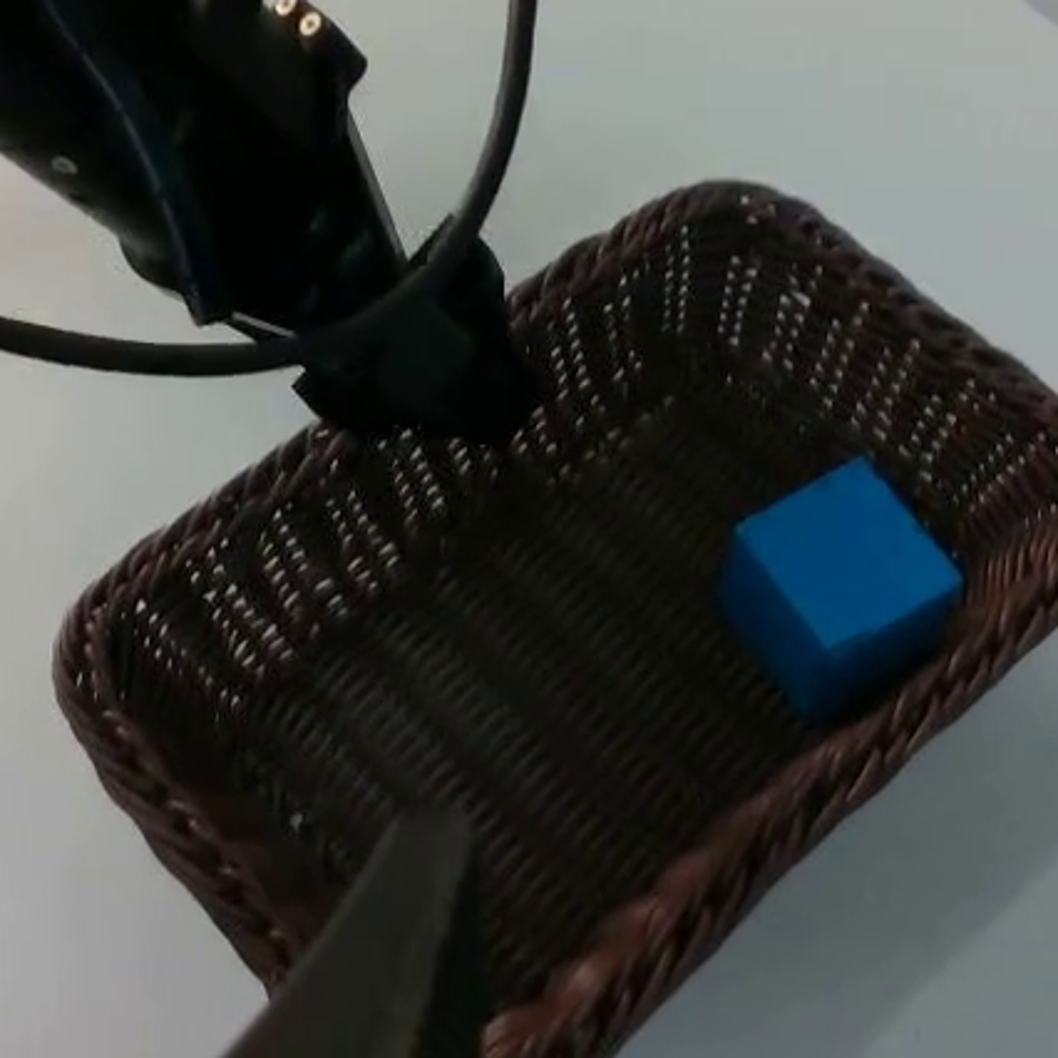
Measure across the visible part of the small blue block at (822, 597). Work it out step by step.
Physical size: about 6.8 cm
Edge pixels: (751, 653), (918, 523)
Size in the image = sqrt((918 - 751)^2 + (653 - 523)^2) = 212 px
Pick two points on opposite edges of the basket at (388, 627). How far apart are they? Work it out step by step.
Physical size: about 29.4 cm
Edge pixels: (230, 936), (911, 286)
Size in the image = sqrt((911 - 230)^2 + (936 - 286)^2) = 941 px
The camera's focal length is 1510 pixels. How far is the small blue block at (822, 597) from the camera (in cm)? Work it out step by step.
Distance = focal length * physical size / size in the image = 1510 * 6.8 / 212 = 48.4 cm
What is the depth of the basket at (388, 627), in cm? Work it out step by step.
Distance = focal length * physical size / size in the image = 1510 * 29.4 / 941 = 47.2 cm
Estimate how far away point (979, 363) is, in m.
0.487
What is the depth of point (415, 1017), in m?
0.086
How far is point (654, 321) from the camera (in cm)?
53.5
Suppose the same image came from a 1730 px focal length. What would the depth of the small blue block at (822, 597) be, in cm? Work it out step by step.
Distance = focal length * physical size / size in the image = 1730 * 6.8 / 212 = 55.5 cm
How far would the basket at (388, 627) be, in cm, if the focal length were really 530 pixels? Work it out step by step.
Distance = focal length * physical size / size in the image = 530 * 29.4 / 941 = 16.6 cm
